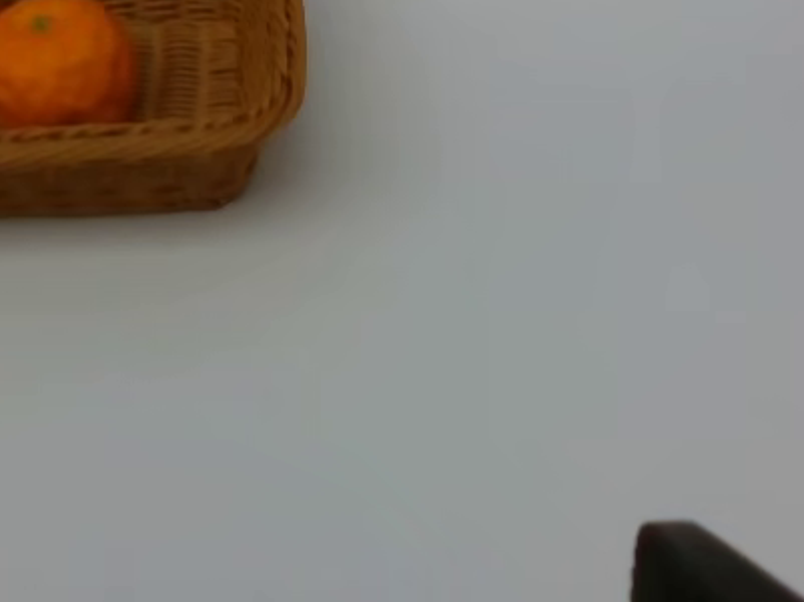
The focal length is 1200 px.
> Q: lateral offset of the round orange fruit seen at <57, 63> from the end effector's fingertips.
left by 7.9 centimeters
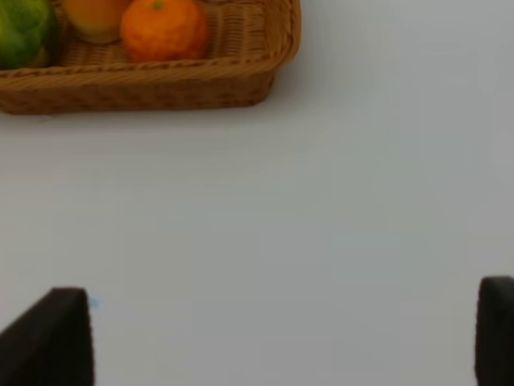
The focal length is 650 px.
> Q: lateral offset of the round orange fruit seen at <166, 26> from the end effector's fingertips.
left by 7.9 centimeters
